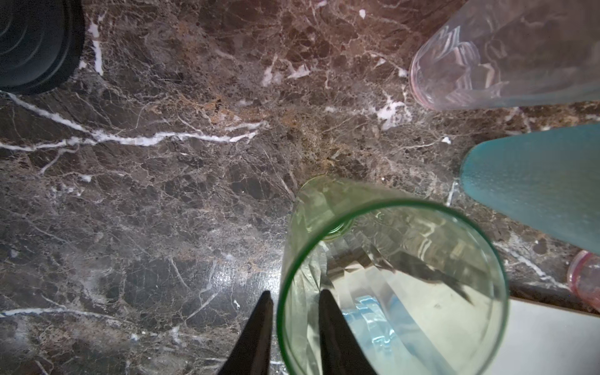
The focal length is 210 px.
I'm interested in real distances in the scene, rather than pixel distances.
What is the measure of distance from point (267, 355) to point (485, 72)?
0.583 ft

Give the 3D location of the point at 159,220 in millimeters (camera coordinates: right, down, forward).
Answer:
(-132, 35, 206)

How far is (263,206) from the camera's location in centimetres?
20.8

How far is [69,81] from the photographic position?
18.5cm

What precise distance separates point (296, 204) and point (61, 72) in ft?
0.743

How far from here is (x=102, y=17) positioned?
0.584 ft

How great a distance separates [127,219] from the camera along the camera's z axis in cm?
20.5

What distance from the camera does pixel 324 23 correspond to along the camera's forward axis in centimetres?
18.6

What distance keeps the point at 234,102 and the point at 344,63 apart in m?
0.105

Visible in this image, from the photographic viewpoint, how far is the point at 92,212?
0.202 metres

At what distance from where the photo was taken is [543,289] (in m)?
0.235

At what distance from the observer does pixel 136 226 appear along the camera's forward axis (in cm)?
20.6

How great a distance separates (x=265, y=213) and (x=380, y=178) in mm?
119

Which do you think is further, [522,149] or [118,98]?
[118,98]

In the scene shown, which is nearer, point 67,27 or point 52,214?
point 67,27

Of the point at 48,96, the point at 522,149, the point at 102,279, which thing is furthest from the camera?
the point at 102,279

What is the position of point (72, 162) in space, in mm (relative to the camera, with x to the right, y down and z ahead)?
(-206, -17, 195)
